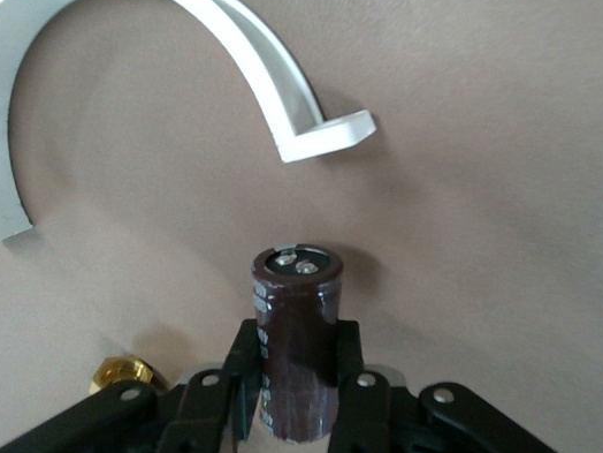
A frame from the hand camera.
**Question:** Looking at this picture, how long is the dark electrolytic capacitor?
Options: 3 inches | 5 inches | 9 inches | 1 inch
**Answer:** 3 inches

